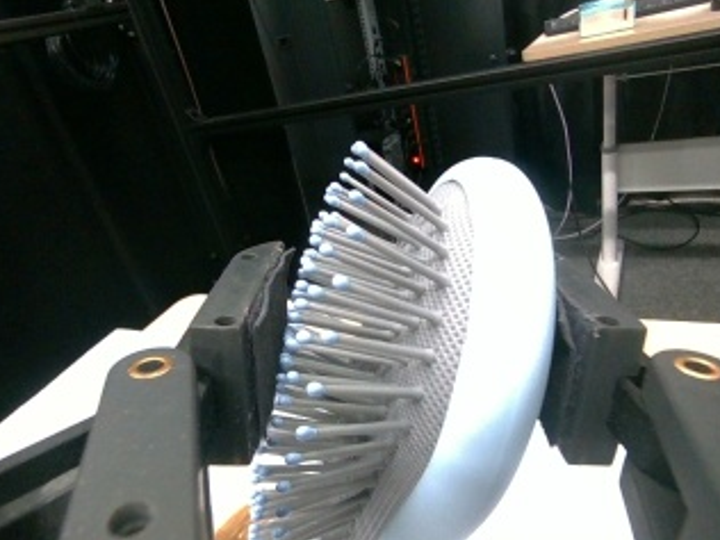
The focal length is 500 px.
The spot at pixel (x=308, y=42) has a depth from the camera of 1.4m.
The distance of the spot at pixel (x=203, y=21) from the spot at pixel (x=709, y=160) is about 1.4m.
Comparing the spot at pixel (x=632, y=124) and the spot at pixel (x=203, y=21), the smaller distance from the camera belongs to the spot at pixel (x=203, y=21).
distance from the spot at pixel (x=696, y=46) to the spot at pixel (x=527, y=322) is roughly 1.0m
